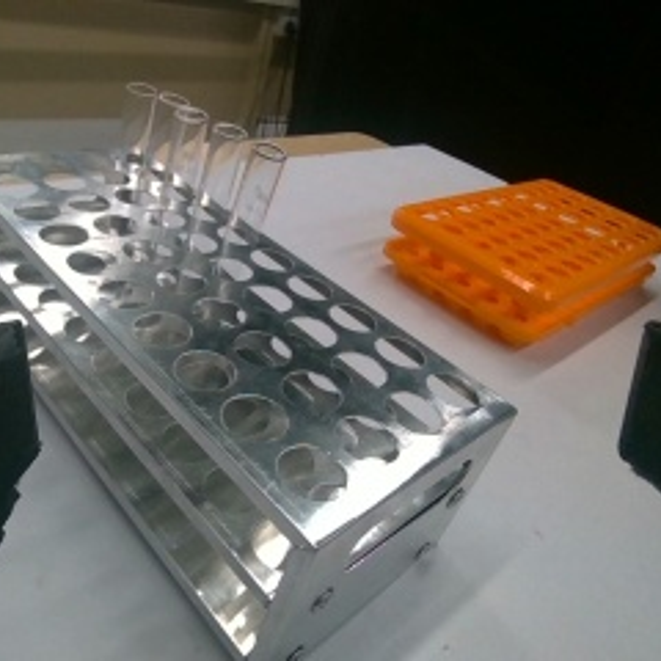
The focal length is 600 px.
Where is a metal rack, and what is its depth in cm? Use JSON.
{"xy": [287, 436], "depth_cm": 16.6}
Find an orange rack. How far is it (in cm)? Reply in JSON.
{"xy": [521, 254], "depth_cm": 39.5}
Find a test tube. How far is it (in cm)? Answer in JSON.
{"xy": [141, 92], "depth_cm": 29.3}
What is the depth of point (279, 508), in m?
0.145
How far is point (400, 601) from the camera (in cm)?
21.3
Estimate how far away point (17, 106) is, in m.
1.542
